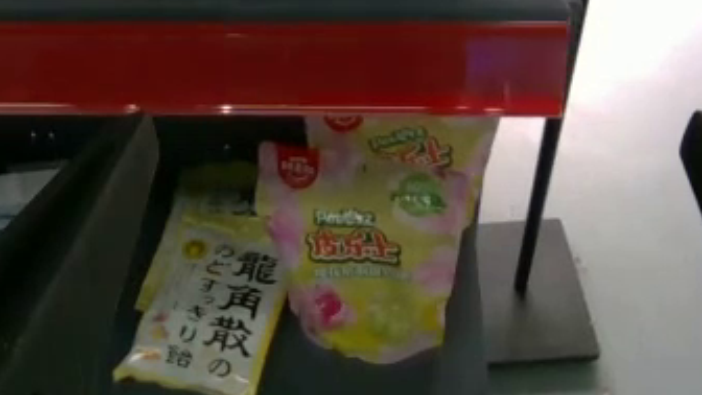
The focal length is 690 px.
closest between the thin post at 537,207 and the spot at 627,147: The thin post at 537,207.
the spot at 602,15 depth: 171.8 cm.
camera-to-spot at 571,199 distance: 138.7 cm.
